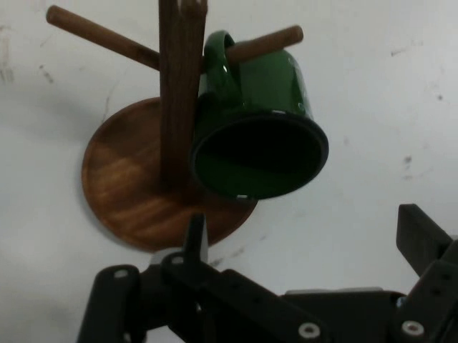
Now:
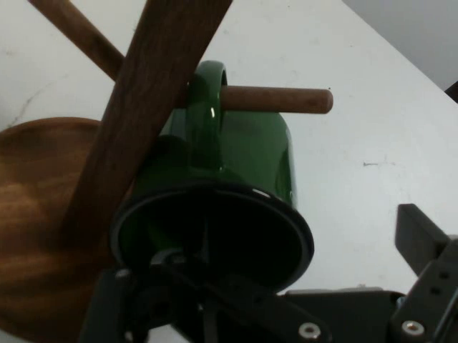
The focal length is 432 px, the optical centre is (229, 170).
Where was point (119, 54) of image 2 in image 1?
[157, 53]
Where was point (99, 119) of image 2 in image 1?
[159, 96]
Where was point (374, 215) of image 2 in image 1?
[409, 95]
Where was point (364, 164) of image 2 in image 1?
[391, 54]
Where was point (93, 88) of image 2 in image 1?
[147, 73]
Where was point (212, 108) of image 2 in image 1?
[223, 66]
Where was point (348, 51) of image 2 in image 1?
out of view
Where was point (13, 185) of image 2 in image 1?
[121, 160]
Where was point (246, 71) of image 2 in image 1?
[262, 11]
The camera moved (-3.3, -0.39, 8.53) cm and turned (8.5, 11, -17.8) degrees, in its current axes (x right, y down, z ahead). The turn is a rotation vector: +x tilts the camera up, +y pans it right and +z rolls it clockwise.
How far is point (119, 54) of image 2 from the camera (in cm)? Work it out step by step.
Match in image 1: (157, 53)
Lens distortion: small
Corrected for the turn = (157, 53) rotated by (-8.5, -11, 17.8) degrees = (104, 86)
Shift in y = 86 - 54 = 32 px
Pixels from centre = 86 - 170 = -84 px
Depth = (focal length · move down - pixels from centre · move ahead) / shift = (432 · (-0.39) - (-84) · 8.53) / 32 = (-168.48 - (-716.52)) / 32 = 548.04 / 32 = 17.1 cm
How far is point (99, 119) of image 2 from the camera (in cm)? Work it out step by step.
Match in image 1: (159, 96)
Lens distortion: small
Corrected for the turn = (159, 96) rotated by (-8.5, -11, 17.8) degrees = (91, 127)
Shift in x = 91 - 99 = -8 px, too small to triangulate
Estimated depth ≈ 31.4 cm
